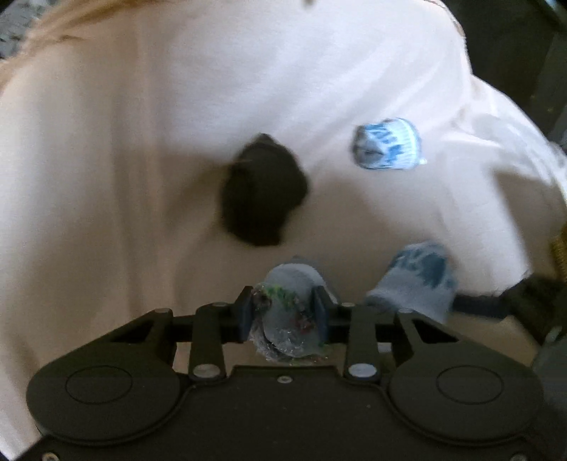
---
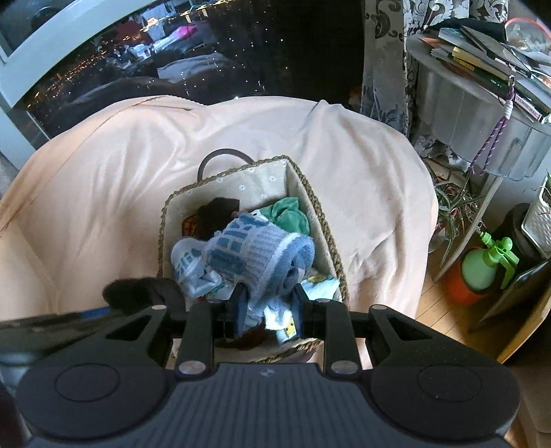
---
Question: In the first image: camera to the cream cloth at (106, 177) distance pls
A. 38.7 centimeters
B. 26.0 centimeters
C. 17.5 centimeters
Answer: C

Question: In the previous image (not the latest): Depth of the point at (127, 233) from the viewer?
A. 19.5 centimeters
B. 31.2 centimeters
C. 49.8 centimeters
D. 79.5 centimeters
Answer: A

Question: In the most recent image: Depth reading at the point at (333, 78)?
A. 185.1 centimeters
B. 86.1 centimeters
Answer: B

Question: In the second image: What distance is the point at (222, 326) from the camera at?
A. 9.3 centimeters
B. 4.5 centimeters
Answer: A

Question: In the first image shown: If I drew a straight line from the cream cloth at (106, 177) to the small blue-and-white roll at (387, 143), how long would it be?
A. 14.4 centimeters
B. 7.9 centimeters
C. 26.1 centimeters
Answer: C

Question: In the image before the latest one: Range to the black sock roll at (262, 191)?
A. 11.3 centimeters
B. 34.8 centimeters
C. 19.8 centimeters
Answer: C

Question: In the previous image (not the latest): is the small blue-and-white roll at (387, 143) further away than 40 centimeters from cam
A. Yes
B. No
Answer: B

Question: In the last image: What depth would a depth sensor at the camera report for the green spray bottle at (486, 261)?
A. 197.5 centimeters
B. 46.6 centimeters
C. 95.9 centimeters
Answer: B

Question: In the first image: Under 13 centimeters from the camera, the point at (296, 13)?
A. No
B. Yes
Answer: A

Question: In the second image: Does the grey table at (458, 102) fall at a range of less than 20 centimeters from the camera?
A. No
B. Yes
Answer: A

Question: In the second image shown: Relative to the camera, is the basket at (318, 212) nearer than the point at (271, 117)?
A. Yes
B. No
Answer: A

